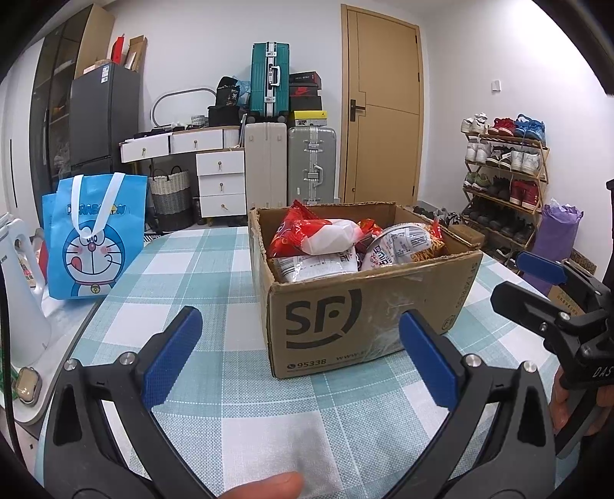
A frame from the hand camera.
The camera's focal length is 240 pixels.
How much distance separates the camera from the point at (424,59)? 199.7cm
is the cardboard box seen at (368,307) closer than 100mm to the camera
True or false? false
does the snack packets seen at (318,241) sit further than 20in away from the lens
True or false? false
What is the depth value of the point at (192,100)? 172.8cm
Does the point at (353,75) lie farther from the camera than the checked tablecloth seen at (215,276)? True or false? true
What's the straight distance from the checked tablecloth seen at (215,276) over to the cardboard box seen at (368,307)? 24.8cm
